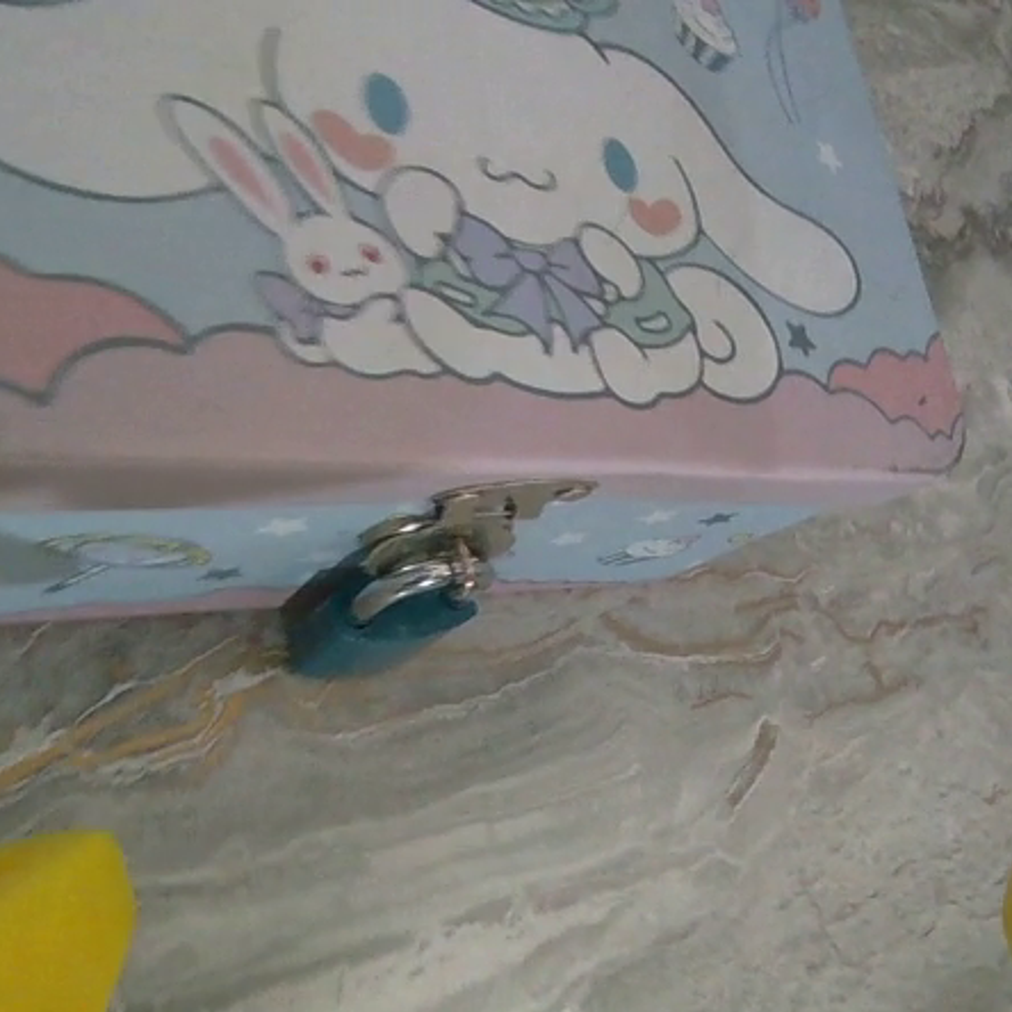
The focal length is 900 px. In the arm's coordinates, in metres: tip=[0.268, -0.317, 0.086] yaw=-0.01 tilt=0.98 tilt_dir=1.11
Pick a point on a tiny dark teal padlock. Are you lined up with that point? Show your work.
Tiny dark teal padlock: pixel (384, 616)
Where the gripper would land if lowered straight down: (339, 900)
Gap right in the picture: about -0.007 m, after correcting for the viewing angle (in raw pixels, the point is right of the landing spot)
Gap up in the picture: about 0.040 m
Picture right, in the arm's axes = (cos(yaw), sin(yaw)) = (cos(-0.01), sin(-0.01)) = (1.000, -0.010)
Picture up, in the arm's axes = (-sin(yaw), cos(yaw)) = (0.010, 1.000)
Move = gap right * picture right + gap up * picture up = -0.007 * (1.000, -0.010) + 0.040 * (0.010, 1.000) = (-0.007, 0.040) m
New position = tip + move = (0.268, -0.317) + (-0.007, 0.040) = (0.261, -0.277) m
Length of the move = sqrt((-0.007)^2 + 0.040^2) = 0.041 m
Lined up (within 0.02 m)? 0.041 >= 0.02, so no
